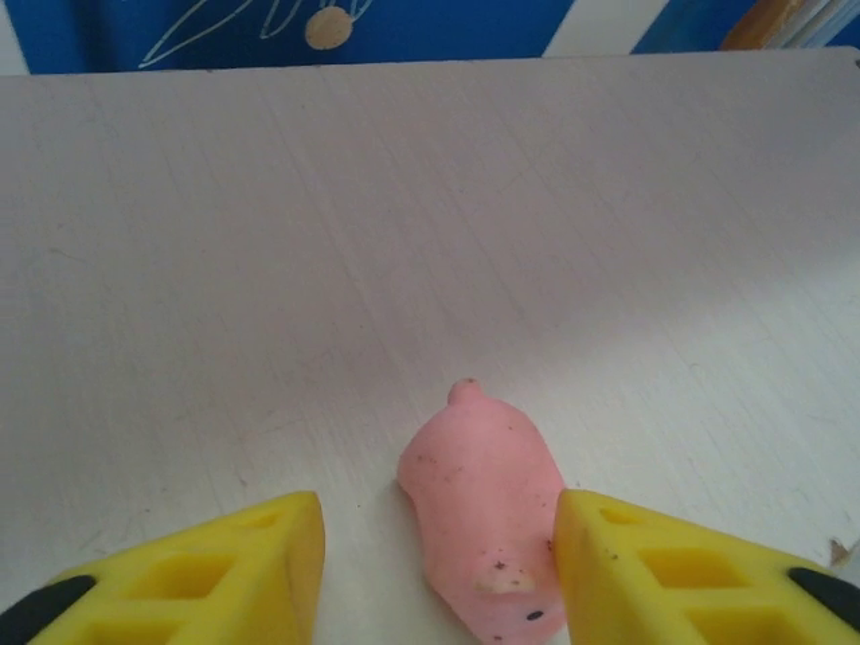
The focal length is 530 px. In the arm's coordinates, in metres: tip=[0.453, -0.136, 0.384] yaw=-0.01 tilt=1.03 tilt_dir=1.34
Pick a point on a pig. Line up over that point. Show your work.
Pig: at (484, 531)
Going straight down, the gripper lands at: (436, 519)
Gap right in the image ~ 0.007 m
Gap up in the image ~ -0.003 m
Image right, in the arm's axes = (cos(yaw), sin(yaw)) = (cos(-0.01), sin(-0.01)) = (1.000, -0.010)
Image up, in the arm's axes = (-sin(yaw), cos(yaw)) = (0.010, 1.000)
Move = gap right * image right + gap up * image up = 0.007 * (1.000, -0.010) + (-0.003) * (0.010, 1.000) = (0.007, -0.003) m
Goal = tip + move = (0.453, -0.136) + (0.007, -0.003) = (0.460, -0.139) m
Length of the move = sqrt(0.007**2 + (-0.003)**2) = 0.008 m
Lined up before the move (within 0.02 m)? 0.008 < 0.02, so yes
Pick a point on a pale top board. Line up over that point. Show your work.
Pale top board: at (403, 242)
Going straight down, the gripper lands at: (436, 519)
Gap right in the image ~ -0.004 m
Gap up in the image ~ 0.075 m
Image right, in the arm's axes = (cos(yaw), sin(yaw)) = (cos(-0.01), sin(-0.01)) = (1.000, -0.010)
Image up, in the arm's axes = (-sin(yaw), cos(yaw)) = (0.010, 1.000)
Move = gap right * image right + gap up * image up = -0.004 * (1.000, -0.010) + 0.075 * (0.010, 1.000) = (-0.003, 0.075) m
Goal = tip + move = (0.453, -0.136) + (-0.003, 0.075) = (0.450, -0.061) m
Length of the move = sqrt((-0.003)**2 + 0.075**2) = 0.075 m
Lined up before the move (within 0.02 m)? 0.075 >= 0.02, so no
